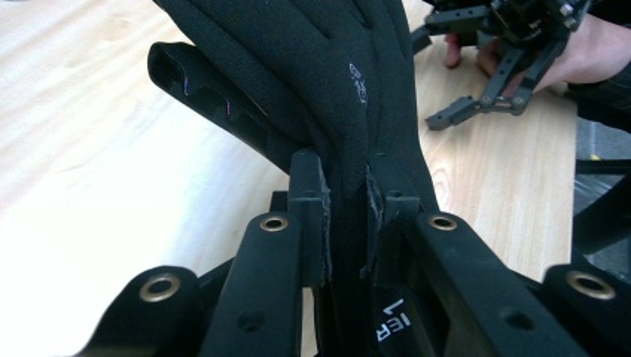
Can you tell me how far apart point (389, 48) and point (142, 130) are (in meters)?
0.192

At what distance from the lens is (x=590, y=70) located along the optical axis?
0.922 ft

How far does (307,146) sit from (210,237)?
0.409 feet

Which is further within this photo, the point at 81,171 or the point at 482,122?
the point at 482,122

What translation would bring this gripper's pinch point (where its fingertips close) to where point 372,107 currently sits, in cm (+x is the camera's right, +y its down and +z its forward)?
(1.1, -2.8, 0.7)

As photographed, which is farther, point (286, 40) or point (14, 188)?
point (14, 188)

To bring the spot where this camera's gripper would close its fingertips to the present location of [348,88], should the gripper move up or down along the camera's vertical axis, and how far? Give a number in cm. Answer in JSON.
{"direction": "up", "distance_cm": 3.0}

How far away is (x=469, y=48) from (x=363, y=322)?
35.6 centimetres

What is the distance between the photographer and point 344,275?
3.86 inches

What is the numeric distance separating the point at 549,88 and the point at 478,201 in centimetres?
19.3

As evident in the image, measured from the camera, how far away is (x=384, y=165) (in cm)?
9.9

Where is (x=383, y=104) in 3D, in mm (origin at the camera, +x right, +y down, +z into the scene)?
(26, -29, 125)

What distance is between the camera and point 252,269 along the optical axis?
0.061 m

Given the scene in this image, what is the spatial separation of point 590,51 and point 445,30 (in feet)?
0.392

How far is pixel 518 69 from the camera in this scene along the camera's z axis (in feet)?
0.872

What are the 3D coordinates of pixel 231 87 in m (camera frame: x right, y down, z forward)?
(-0.030, -0.032, 0.114)

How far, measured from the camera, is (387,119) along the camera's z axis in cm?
12.6

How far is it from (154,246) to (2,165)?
112 mm

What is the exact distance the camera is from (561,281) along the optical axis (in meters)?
0.059

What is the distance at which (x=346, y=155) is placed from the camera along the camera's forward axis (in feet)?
0.334

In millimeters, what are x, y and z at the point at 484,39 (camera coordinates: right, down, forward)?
(157, -130, 298)

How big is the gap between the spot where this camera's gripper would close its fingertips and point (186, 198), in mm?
146

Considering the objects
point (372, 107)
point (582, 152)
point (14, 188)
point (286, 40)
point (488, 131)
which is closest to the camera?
point (286, 40)

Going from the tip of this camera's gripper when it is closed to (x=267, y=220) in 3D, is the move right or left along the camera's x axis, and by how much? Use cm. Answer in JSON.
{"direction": "left", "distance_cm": 2.1}

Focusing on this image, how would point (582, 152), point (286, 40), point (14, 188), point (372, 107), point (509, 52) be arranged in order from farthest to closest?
point (582, 152) → point (509, 52) → point (14, 188) → point (372, 107) → point (286, 40)

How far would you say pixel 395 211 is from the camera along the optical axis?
0.081 meters
